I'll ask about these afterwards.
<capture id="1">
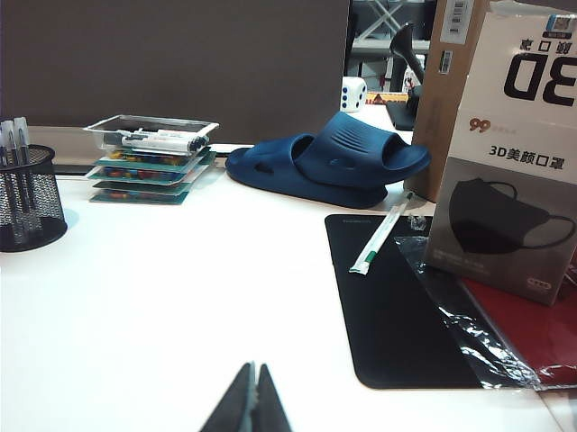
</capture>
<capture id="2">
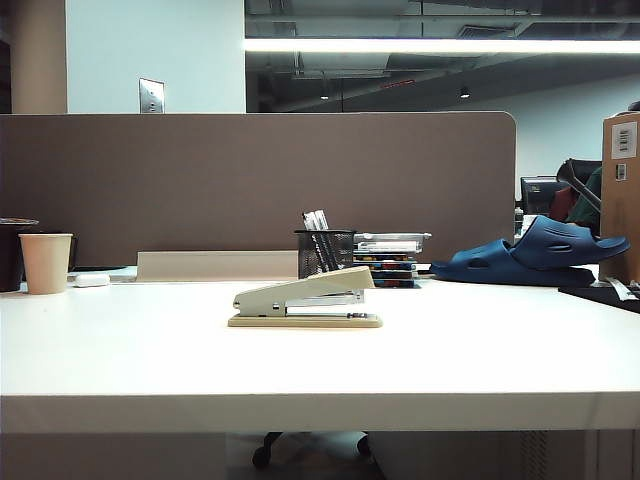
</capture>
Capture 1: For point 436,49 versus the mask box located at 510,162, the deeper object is point 436,49.
